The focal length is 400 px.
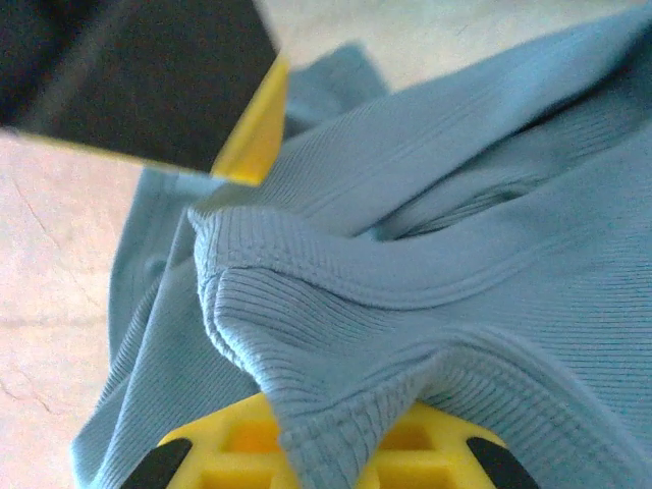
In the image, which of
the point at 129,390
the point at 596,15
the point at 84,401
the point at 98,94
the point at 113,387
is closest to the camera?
the point at 98,94

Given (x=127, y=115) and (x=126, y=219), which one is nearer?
(x=127, y=115)

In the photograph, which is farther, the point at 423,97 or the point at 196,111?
the point at 423,97

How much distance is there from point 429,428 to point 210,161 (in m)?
0.07

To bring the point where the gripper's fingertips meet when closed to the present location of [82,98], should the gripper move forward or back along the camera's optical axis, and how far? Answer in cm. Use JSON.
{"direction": "back", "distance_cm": 2.2}

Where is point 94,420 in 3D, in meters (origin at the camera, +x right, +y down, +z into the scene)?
(-0.085, 0.065, 0.148)

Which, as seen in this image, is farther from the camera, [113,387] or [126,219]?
[126,219]

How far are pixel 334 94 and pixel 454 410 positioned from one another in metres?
0.16

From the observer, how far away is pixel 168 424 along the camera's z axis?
0.424 feet

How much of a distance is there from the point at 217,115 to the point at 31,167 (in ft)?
0.70

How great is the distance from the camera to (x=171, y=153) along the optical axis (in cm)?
8.5

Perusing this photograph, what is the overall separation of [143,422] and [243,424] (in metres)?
0.08

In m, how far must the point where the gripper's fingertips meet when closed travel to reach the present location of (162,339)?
0.08

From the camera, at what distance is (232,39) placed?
3.42 inches

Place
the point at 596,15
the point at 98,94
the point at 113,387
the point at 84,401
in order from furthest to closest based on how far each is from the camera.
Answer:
the point at 596,15 > the point at 84,401 > the point at 113,387 > the point at 98,94

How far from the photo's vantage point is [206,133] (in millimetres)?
89

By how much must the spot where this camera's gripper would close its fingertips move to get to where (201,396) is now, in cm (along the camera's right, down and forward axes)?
(-4.2, 1.6, 4.1)

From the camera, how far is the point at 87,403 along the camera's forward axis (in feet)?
0.60

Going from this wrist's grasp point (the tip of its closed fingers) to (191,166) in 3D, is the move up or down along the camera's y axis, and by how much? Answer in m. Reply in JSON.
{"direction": "up", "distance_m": 0.053}

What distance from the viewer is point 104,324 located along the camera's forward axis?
7.64 inches

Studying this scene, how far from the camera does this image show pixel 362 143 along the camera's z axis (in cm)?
13.6

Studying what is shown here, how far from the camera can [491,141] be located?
13.8 centimetres

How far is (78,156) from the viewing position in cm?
23.4

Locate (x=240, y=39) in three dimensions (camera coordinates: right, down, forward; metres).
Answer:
(-0.018, -0.046, 0.088)

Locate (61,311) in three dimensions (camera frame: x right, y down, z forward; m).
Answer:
(-0.131, 0.033, 0.201)

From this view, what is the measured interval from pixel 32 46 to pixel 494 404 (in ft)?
0.36
